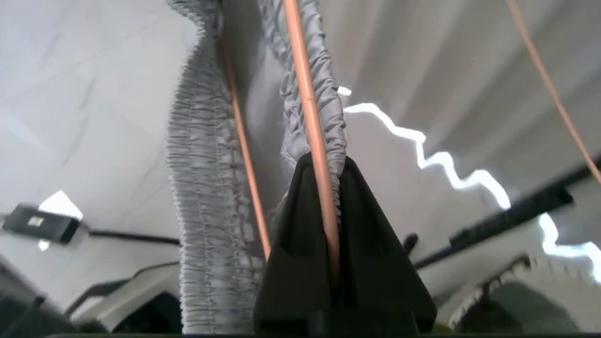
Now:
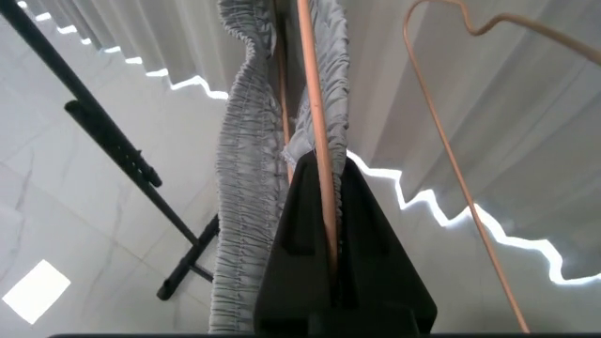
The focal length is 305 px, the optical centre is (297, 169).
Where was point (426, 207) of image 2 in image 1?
[442, 170]
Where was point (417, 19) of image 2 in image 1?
out of view
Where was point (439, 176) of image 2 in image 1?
[456, 141]
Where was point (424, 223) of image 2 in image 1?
[439, 184]
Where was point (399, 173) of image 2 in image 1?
[422, 136]
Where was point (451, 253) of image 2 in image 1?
[458, 211]
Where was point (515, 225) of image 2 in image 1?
[520, 193]
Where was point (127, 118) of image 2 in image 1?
[181, 54]
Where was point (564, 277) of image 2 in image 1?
[556, 246]
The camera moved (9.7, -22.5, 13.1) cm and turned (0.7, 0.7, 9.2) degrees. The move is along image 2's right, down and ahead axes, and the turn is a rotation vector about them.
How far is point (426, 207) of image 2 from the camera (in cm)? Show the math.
Same point in image 1: (442, 170)
Lens distortion: small
With the camera's turn undone = (442, 170) rotated by (-0.7, -0.7, -9.2) degrees = (436, 151)
Disparity in y = 151 - 207 = -56 px
Pixels from centre = 151 - 169 = -18 px
Depth = (focal length * move down - pixels from centre * move ahead) / disparity = (305 * (-22.5) - (-18) * 13.1) / (-56) = (-6862.5 - (-235.8)) / (-56) = -6626.7 / (-56) = 118.3 cm
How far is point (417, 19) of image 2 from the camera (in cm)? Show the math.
Same point in image 1: out of view, so can't triangulate
Estimated depth: about 69.9 cm
